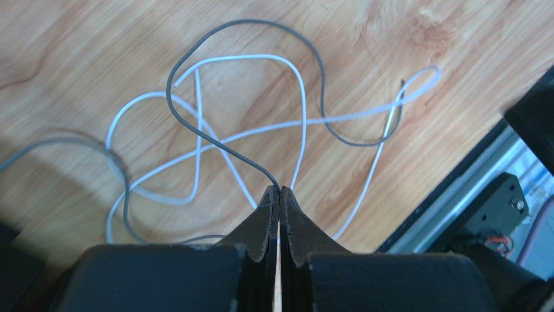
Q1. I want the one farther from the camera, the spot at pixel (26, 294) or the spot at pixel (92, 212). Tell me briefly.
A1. The spot at pixel (92, 212) is more distant.

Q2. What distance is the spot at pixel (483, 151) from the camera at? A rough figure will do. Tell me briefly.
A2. 26 centimetres from the camera.

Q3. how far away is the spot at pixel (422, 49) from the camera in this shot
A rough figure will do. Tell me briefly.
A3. The depth is 20 centimetres.

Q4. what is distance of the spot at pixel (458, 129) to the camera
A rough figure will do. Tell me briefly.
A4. 23 centimetres, roughly.

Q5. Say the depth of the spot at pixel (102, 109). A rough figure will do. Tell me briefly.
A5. It's 14 centimetres away.

